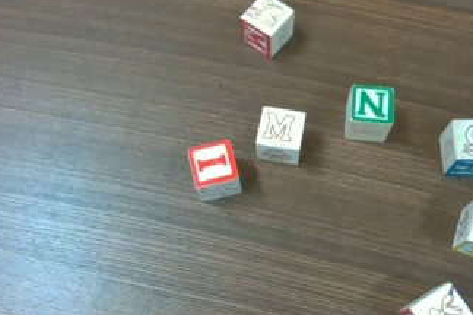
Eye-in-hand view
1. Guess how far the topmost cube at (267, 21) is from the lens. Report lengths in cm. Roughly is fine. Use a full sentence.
The range from the camera to the topmost cube at (267, 21) is 36 cm.
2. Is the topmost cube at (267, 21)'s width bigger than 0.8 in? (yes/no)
yes
